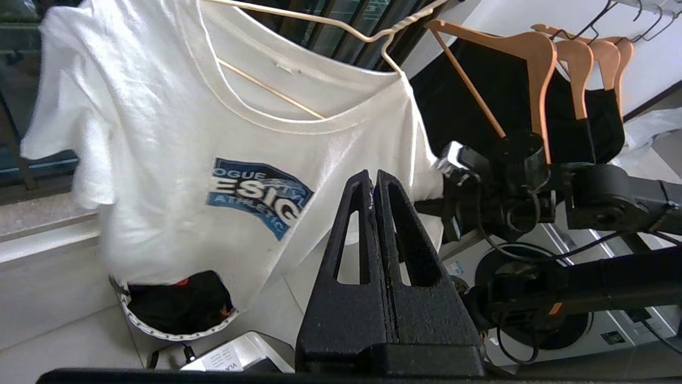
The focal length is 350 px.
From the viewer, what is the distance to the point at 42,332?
1122mm

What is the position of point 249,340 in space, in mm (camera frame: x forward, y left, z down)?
(1127, 303, 478)

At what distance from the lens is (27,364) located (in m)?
1.070

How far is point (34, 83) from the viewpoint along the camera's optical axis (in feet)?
2.603

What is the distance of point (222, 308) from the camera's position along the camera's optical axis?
1.122 m

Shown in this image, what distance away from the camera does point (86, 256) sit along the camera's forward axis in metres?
1.289

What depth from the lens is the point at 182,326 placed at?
3.486 feet

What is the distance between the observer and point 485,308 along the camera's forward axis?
0.655m

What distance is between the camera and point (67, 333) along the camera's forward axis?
1.145m

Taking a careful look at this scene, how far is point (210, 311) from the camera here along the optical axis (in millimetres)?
1109

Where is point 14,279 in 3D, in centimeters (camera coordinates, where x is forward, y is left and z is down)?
(117.0, 112.0, 29.2)
